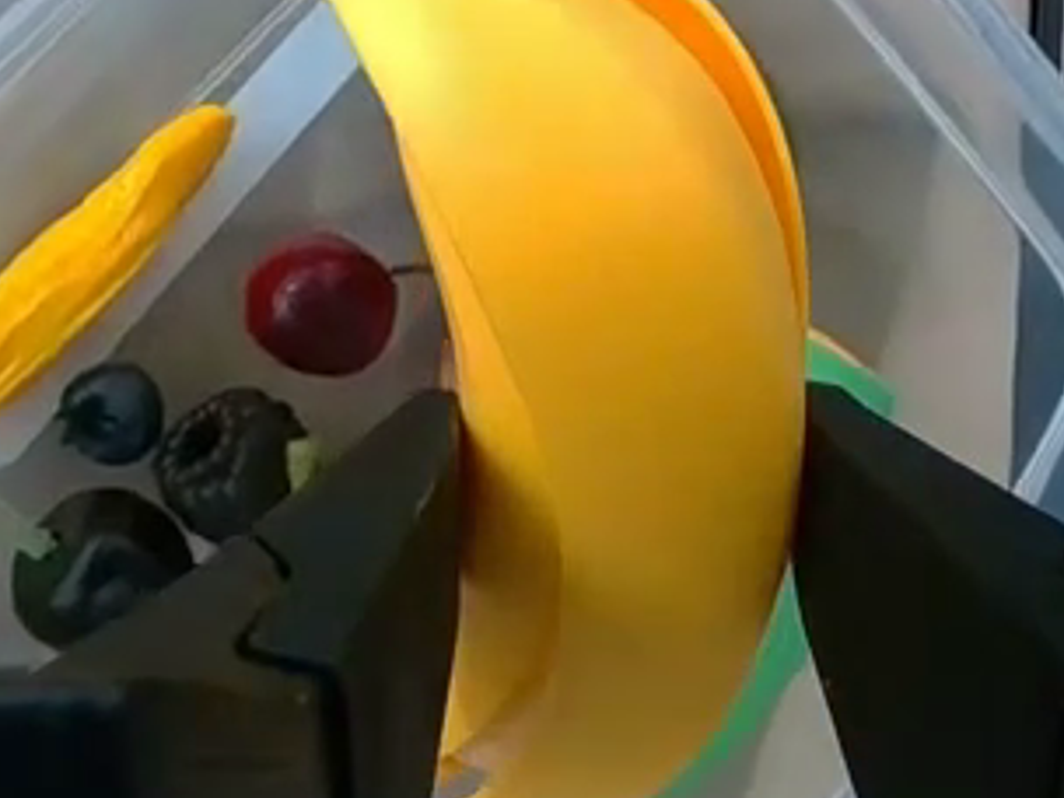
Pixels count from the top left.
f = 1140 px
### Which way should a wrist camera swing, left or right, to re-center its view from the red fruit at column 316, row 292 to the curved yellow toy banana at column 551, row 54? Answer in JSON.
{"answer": "right"}

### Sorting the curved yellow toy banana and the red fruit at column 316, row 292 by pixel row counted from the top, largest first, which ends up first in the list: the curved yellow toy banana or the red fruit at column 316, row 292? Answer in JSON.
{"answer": "the red fruit"}

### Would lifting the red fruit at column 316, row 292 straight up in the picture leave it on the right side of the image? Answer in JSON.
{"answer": "no"}

